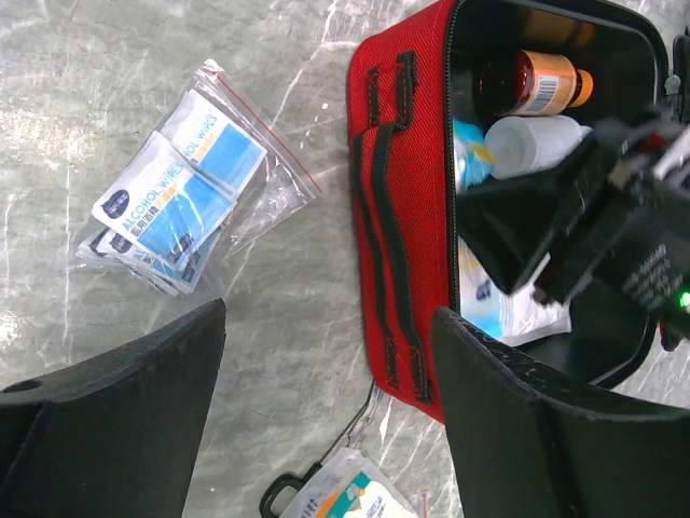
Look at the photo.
What's the depth of the spot at x=73, y=76 in this frame? Report lengths in cm.
Answer:
19.2 centimetres.
Compare the depth of the spot at x=182, y=200 and the spot at x=409, y=463. Which is farther?
Answer:
The spot at x=409, y=463.
How far back from the lens is the spot at x=561, y=196? Report lengths in cm.
Answer:
20.7 centimetres.
Of the spot at x=308, y=431 and the spot at x=191, y=226, is the latter farther from the camera? Return a boolean.
Answer:
False
how far between the spot at x=191, y=226 and the spot at x=409, y=463
Report lengths in cm.
Answer:
25.1 centimetres.
Check whether the distance from the camera to the spot at x=68, y=27 is below 34 centimetres. Return a boolean.
Answer:
True
